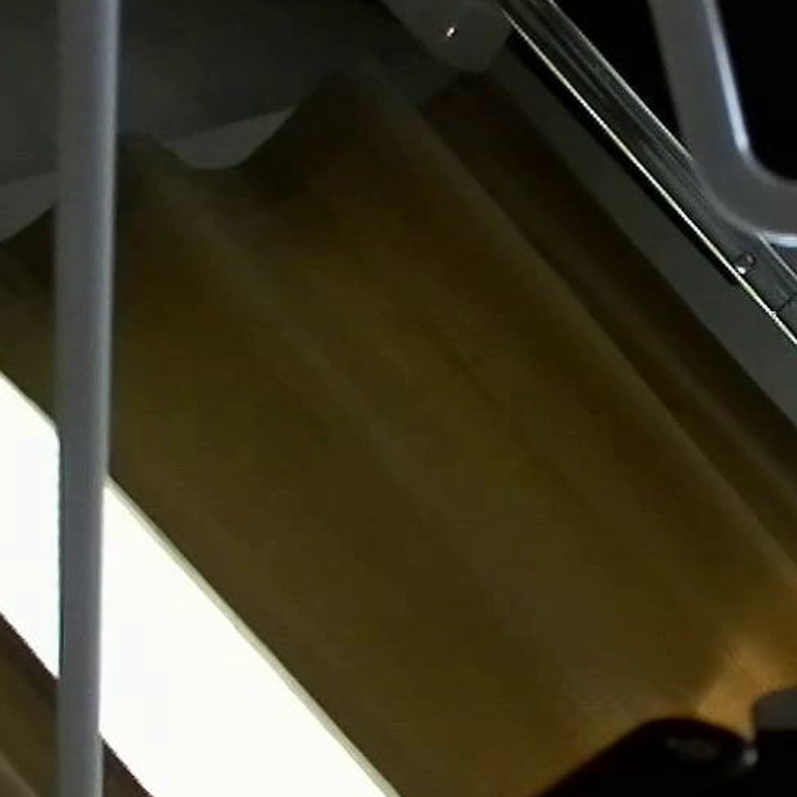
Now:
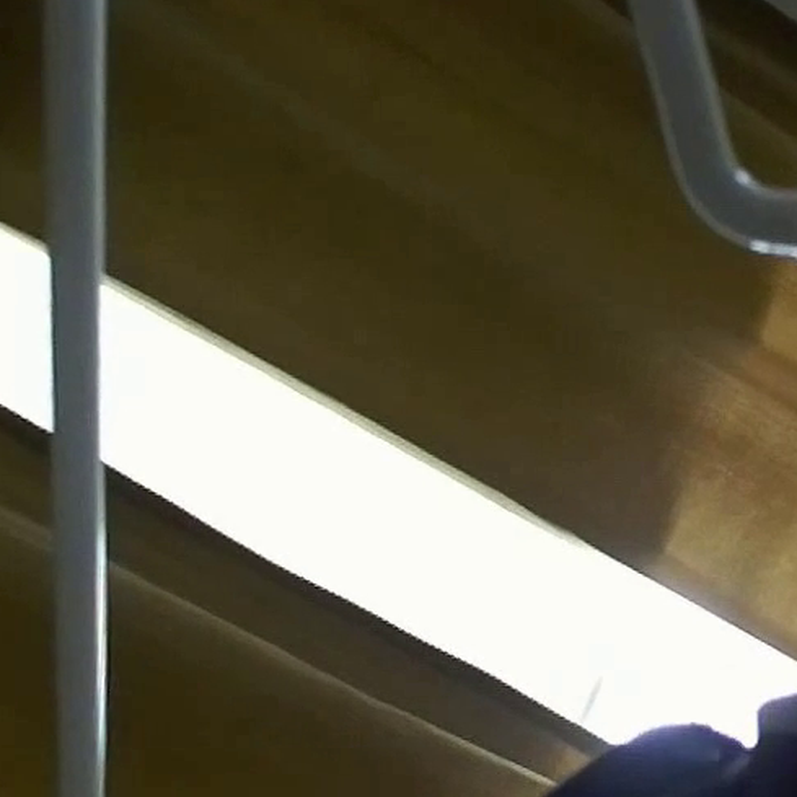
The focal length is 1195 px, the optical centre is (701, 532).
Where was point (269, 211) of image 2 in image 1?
[280, 467]
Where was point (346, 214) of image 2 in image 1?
[347, 490]
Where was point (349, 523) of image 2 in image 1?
[232, 772]
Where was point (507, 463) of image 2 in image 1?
[407, 760]
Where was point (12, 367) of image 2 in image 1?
out of view
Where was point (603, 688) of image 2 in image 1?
out of view
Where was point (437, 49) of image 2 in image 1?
[486, 378]
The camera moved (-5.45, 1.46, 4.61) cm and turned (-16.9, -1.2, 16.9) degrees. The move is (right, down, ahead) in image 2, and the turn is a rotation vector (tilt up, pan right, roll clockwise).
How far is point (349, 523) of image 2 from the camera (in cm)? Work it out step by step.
Match in image 1: (232, 772)
Lens distortion: small
Corrected for the turn = (232, 772) rotated by (16.9, 1.2, -16.9) degrees = (310, 538)
Disparity in x = 310 - 349 = -39 px
Pixels from centre = 310 - 701 = -391 px
Depth = (focal length × move right - pixels from centre × move ahead) / disparity = (1195 × (-5.45) - (-391) × 4.61) / (-39) = (-6512.75 - (-1802.51)) / (-39) = -4710.24 / (-39) = 120.8 cm
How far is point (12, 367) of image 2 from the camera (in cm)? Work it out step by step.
Match in image 1: out of view, so can't triangulate
Estimated depth ≈ 115.1 cm
